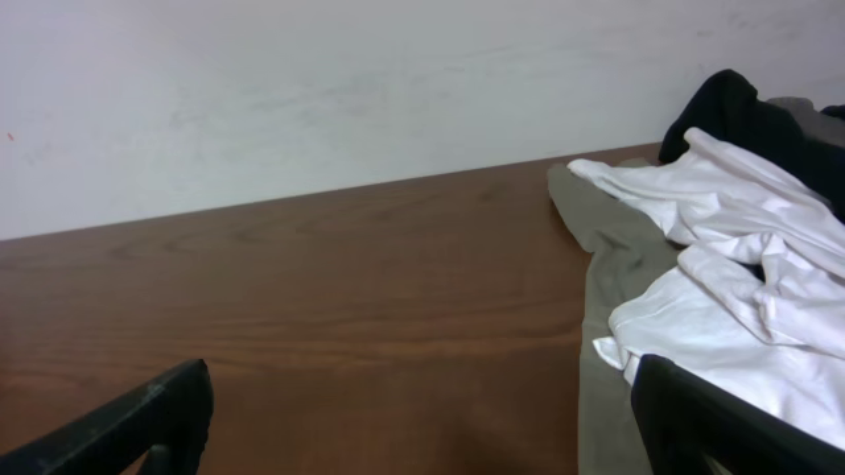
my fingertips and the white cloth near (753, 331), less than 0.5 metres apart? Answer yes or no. yes
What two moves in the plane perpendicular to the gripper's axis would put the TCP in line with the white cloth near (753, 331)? right by 0.187 metres, down by 0.077 metres
